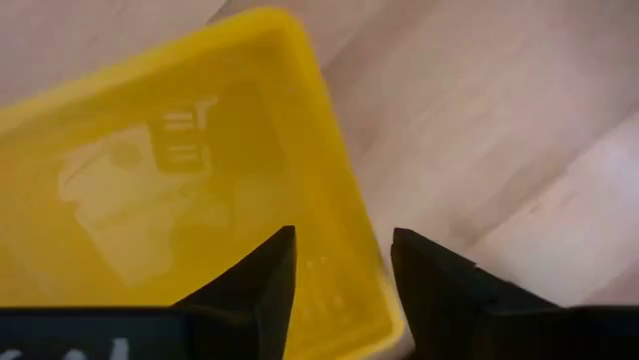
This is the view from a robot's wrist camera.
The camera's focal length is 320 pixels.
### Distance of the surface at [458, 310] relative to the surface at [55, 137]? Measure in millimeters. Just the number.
153

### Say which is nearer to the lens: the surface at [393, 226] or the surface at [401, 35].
surface at [401, 35]

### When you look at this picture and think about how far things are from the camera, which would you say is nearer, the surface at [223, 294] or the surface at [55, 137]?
surface at [223, 294]

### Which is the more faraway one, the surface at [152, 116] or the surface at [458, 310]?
surface at [152, 116]

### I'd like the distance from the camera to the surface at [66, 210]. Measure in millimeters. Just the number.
137

